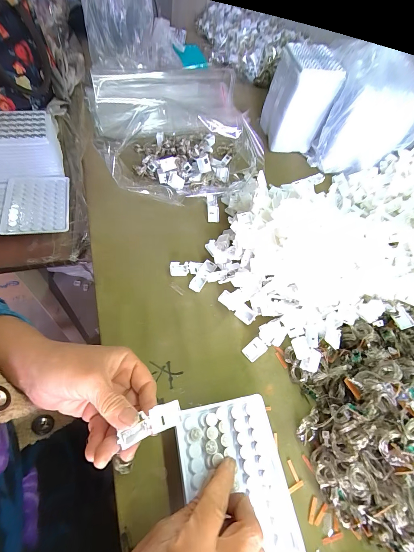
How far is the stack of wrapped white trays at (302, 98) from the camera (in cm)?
55.7
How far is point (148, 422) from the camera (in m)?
0.22
